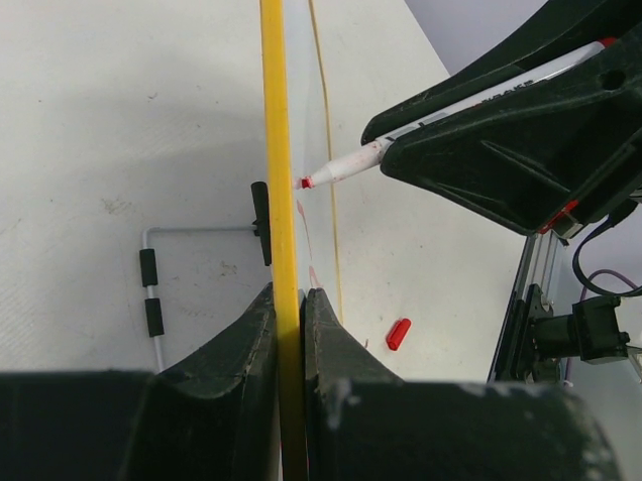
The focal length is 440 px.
I'd like the distance from the camera to pixel <386, 159>. I need it in centimetres. Leave out the unit.
Answer:
15.8
What depth would a depth sensor at the camera report for pixel <70, 128>? I need it in centimetres. Leave out the unit.
Answer:
30.0
Please tell me the depth of pixel <472, 293> as seen from the camera. I need it in centimetres. Leave out the unit.
Answer:
60.7
